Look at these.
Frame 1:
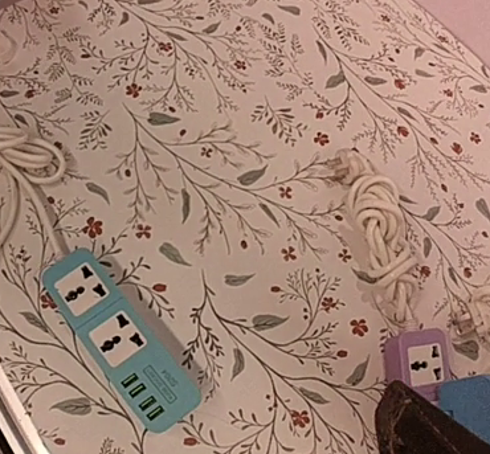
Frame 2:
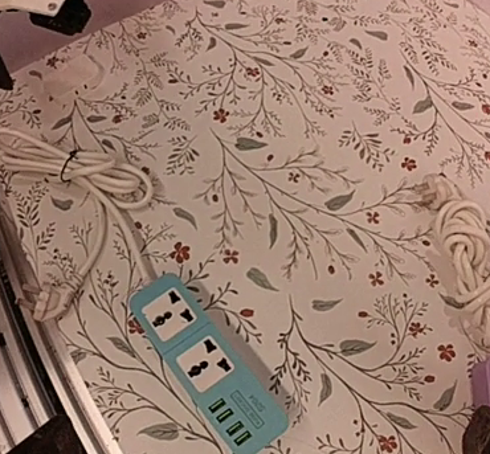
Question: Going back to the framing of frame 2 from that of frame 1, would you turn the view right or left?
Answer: left

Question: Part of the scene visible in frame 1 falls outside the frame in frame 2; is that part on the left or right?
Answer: right

